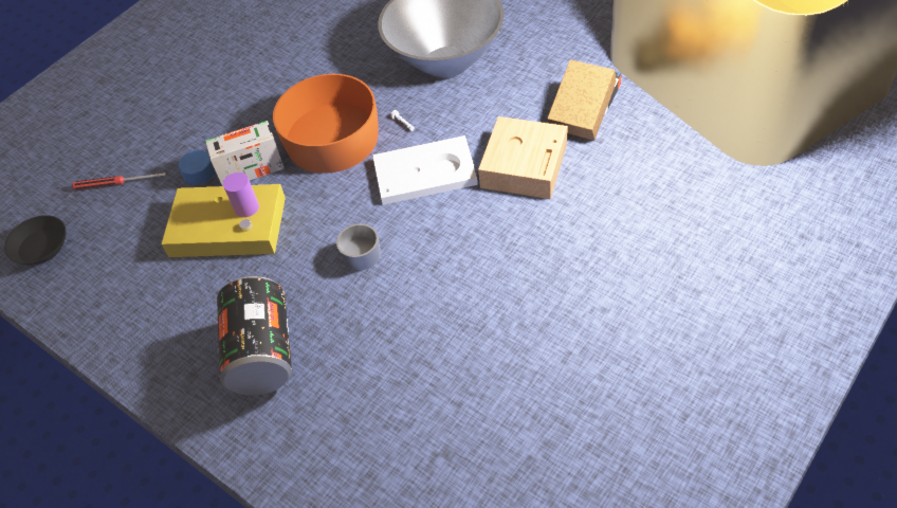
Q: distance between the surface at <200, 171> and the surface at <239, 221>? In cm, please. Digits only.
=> 11.4
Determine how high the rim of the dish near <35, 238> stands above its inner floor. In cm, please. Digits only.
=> 1.4
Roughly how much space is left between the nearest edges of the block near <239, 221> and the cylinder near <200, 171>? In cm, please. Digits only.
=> 2.8
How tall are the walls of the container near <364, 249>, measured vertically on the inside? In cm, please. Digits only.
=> 2.2
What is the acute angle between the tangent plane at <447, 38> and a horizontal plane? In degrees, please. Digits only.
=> 50
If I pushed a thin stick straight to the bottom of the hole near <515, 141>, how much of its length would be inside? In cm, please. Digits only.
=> 0.5
